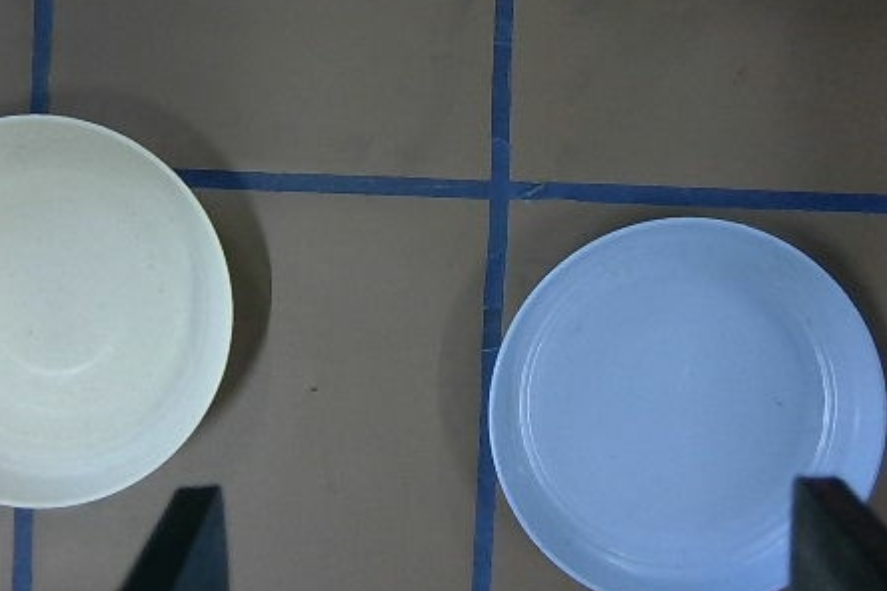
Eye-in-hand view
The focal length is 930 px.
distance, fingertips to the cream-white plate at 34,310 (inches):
15.8
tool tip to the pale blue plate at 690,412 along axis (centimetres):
32.0
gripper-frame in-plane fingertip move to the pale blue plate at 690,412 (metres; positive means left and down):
[-0.122, 0.107]
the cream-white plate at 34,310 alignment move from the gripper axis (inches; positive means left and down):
[8.9, 2.2]
